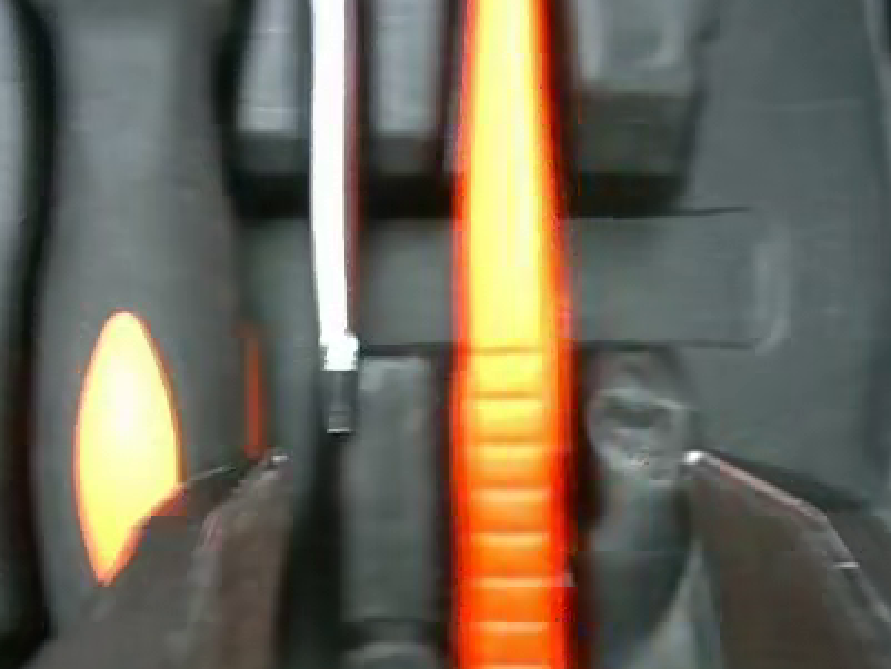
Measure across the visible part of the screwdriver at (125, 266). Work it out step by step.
True span ≈ 2.1 cm
Edge pixels: (43, 267), (234, 266)
Span in pixels = √((234 - 43)² + (267 - 266)²) = 191 px
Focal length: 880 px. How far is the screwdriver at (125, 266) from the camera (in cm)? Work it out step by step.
Depth = focal length × true span / span in pixels = 880 × 2.1 / 191 = 9.7 cm
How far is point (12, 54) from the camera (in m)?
0.098
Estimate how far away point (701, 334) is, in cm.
11.9
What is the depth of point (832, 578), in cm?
7.1
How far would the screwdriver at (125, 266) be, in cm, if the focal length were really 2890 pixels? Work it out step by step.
Depth = focal length × true span / span in pixels = 2890 × 2.1 / 191 = 31.8 cm
